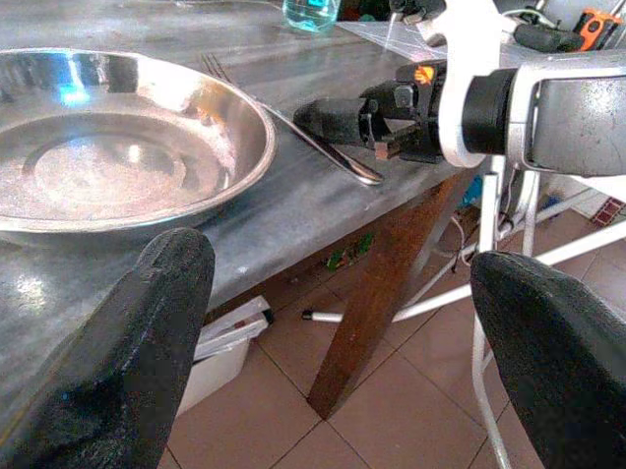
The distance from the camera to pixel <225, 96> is 25 cm.
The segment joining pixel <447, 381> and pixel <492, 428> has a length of 17 cm.
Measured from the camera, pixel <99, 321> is 6 cm away.
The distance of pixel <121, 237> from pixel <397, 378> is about 94 cm.
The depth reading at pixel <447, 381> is 101 cm.
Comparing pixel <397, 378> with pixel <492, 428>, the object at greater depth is pixel <397, 378>.
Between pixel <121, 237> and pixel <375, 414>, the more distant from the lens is pixel <375, 414>.
